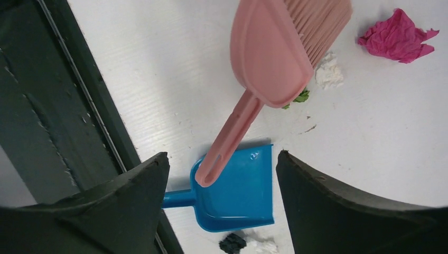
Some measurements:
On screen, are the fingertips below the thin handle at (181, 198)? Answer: no
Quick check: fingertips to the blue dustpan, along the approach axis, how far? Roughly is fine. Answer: 2 in
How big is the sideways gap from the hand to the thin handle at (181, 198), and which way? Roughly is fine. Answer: 2 in left
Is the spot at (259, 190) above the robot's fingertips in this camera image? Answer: no
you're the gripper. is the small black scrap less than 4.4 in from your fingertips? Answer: no
